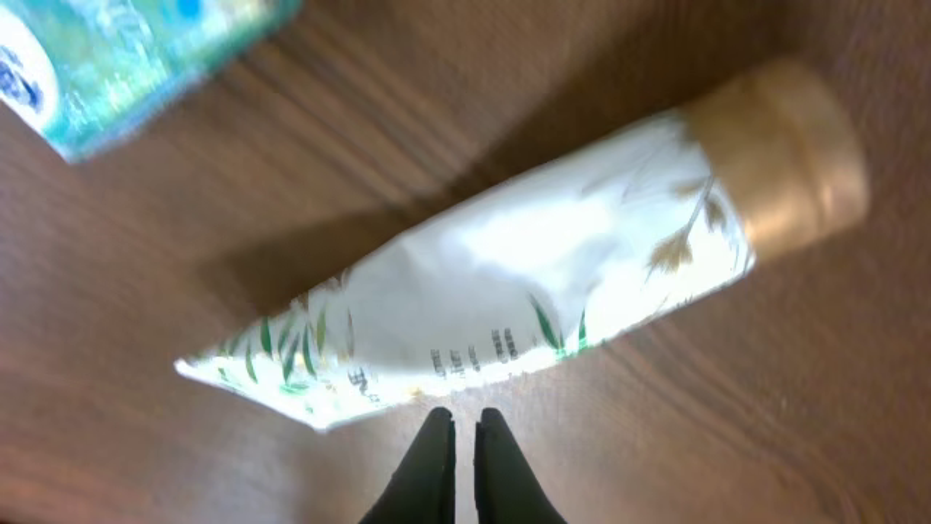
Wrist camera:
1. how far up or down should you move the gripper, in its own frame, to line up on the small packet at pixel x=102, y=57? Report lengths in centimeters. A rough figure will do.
Up 7 centimeters.
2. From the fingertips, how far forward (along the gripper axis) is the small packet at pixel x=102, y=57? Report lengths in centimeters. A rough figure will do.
5 centimeters.
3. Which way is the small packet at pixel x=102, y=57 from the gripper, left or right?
Left.
